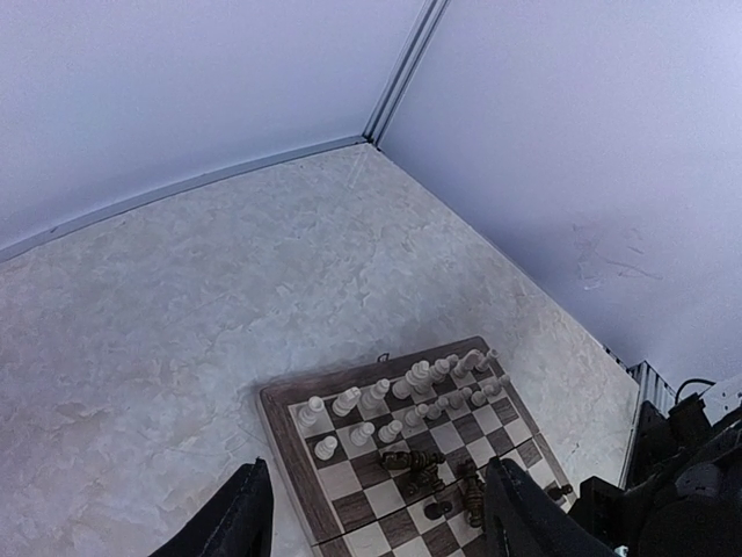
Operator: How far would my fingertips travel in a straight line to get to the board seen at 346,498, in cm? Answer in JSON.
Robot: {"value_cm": 25.0}
